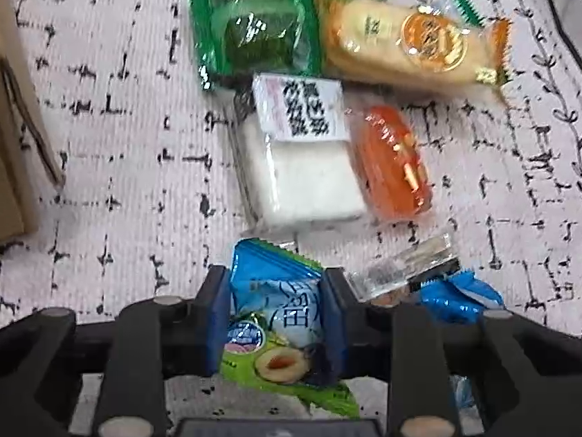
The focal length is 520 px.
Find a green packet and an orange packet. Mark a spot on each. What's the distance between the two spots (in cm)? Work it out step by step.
Green packet: pixel (259, 34), depth ≈ 22.5 cm
Orange packet: pixel (394, 166), depth ≈ 22.0 cm
Offset across the image ≈ 8.3 cm
Depth offset = 22.5 − 22.0 = 0.5 cm
Straight-line distance = √(offset across the image² + depth offset²) = √(8.3² + 0.5²) = 8.3 cm
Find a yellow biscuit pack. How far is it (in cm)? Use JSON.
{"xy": [411, 45], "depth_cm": 22.8}
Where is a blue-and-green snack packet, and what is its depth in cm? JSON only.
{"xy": [279, 329], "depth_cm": 13.4}
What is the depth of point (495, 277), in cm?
22.7
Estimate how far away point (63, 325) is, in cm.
8.8
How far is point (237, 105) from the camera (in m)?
0.215
